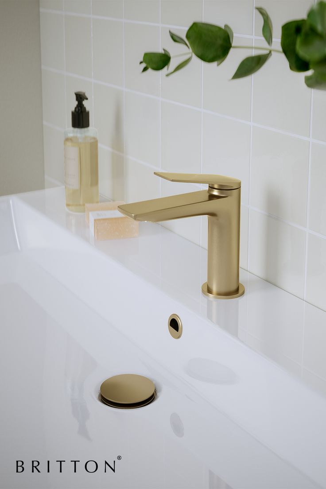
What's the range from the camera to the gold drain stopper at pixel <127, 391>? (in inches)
43.2 inches
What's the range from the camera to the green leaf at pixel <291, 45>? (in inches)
32.8 inches
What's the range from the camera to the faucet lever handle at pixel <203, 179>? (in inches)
43.4 inches
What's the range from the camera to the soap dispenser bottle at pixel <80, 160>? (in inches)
54.9 inches
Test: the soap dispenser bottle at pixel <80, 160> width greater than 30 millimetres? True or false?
true
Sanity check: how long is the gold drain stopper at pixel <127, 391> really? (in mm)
65 millimetres
